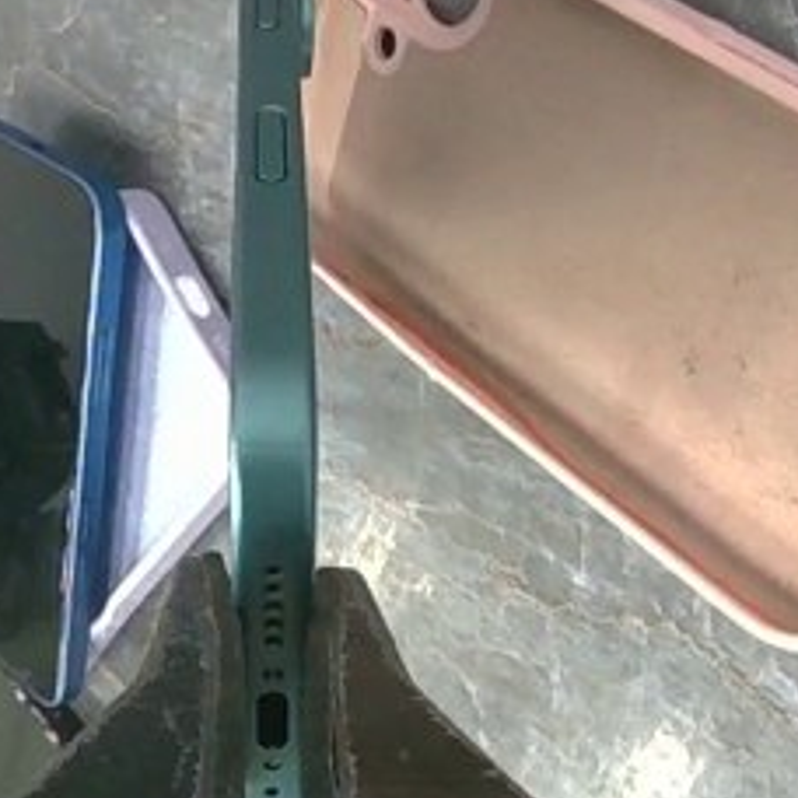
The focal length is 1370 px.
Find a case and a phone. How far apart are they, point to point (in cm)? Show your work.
Case: pixel (757, 316), depth ~ 21.0 cm
Phone: pixel (36, 232), depth ~ 32.8 cm
Offset across the image ~ 13.7 cm
Depth offset = 32.8 - 21.0 = 11.8 cm
Total distance = sqrt(offset across the image**2 + depth offset**2) = sqrt(13.7**2 + 11.8**2) = 18.1 cm
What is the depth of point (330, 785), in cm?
8.8
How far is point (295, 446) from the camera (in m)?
0.116
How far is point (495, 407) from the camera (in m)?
0.243
